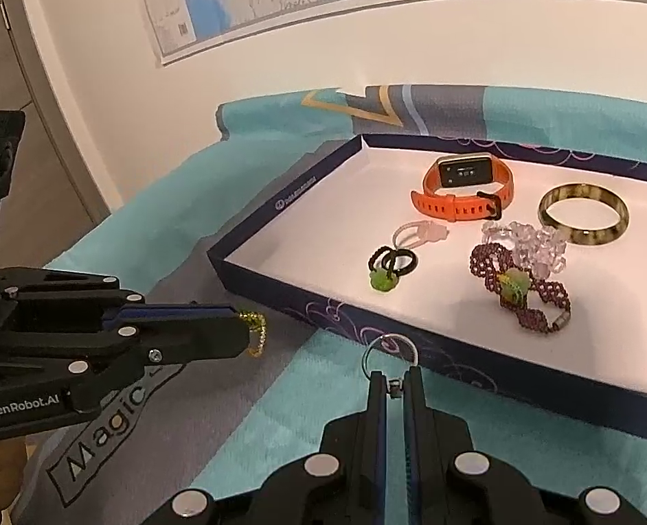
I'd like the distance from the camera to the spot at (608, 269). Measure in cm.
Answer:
Approx. 19.8 centimeters
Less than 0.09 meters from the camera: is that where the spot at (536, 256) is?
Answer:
Nope
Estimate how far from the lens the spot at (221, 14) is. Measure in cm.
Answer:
Approx. 53.6 centimeters
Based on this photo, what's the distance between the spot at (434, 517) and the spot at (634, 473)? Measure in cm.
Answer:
Approx. 11.6 centimeters
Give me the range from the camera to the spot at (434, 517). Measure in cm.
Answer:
Approx. 6.6 centimeters
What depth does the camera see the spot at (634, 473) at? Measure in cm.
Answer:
Approx. 11.5 centimeters
